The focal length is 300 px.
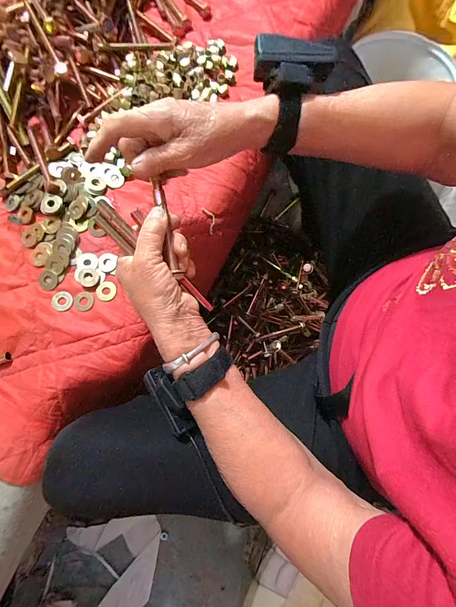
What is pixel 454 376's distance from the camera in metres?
0.208

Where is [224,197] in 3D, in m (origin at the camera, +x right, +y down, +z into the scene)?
(-0.004, -0.143, 0.406)

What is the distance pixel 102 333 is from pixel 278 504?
259 mm

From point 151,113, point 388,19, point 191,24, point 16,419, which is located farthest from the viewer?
point 388,19

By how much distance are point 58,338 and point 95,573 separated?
0.677 m

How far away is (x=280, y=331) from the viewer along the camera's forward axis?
599 mm

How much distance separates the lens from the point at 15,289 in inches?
14.56

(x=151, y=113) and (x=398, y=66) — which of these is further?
(x=398, y=66)

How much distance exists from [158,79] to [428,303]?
418mm

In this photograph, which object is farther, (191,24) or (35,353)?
(191,24)

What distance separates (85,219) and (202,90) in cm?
23.4

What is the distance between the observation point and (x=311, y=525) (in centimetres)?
23.0

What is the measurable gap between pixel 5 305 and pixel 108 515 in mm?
267

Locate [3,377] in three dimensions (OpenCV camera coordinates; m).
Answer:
(-0.266, 0.088, 0.351)

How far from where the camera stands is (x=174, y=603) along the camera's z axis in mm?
676

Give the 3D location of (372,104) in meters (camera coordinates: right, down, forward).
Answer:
(0.133, -0.183, 0.279)

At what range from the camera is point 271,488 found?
254 mm

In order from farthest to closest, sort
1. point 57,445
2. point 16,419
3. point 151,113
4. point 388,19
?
point 388,19
point 16,419
point 57,445
point 151,113

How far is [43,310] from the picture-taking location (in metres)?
0.364

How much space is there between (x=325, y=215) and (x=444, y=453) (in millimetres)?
564

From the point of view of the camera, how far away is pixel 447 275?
0.247 m

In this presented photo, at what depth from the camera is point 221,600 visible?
2.230 ft

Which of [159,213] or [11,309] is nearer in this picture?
[159,213]
